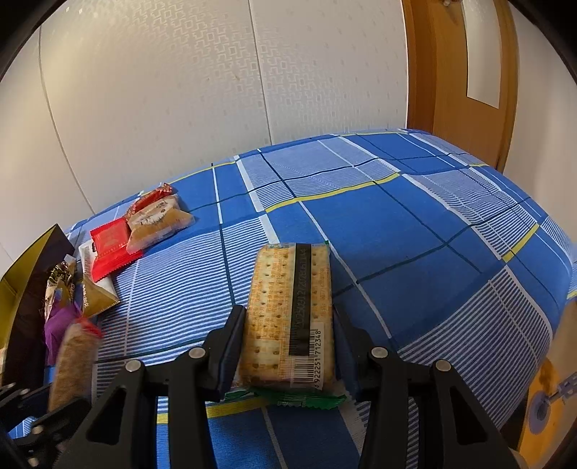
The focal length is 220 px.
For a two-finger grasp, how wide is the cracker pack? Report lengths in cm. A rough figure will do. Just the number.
4
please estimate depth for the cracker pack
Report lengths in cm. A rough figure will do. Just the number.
11
